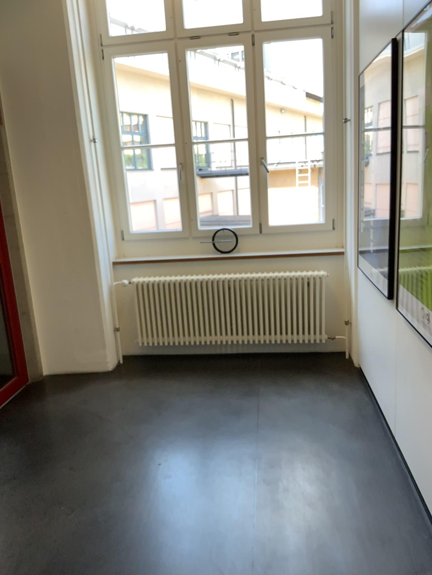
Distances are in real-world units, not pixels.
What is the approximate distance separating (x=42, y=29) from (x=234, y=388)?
2.96m

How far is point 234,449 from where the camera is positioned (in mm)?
2773

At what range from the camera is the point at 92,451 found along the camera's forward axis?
282cm

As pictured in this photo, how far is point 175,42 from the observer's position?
12.7 feet

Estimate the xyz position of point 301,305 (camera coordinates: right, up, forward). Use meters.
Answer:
(0.72, -0.20, 4.02)

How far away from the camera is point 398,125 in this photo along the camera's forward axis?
216 centimetres

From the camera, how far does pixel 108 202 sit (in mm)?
4148

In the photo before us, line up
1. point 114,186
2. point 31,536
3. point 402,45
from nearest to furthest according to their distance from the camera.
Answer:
point 402,45 → point 31,536 → point 114,186

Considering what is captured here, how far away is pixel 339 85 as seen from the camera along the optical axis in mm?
3750

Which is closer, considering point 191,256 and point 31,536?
point 31,536

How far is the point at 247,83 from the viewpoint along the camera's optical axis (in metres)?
3.92

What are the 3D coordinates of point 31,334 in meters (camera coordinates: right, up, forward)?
(-1.48, -0.43, 3.87)

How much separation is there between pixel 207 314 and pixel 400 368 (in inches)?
75.2

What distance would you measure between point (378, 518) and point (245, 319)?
208 centimetres

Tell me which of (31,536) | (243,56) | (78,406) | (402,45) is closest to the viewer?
(402,45)

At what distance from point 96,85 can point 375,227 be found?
8.26ft

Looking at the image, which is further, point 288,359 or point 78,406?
point 288,359

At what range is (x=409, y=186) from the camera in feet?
7.20

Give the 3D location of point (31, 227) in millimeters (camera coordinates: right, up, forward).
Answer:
(-1438, 426, 3768)

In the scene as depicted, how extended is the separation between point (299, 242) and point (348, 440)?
1828 millimetres

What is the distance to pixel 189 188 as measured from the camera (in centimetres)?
414

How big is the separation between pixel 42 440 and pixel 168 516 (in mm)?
1126

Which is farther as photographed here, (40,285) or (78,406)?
(40,285)
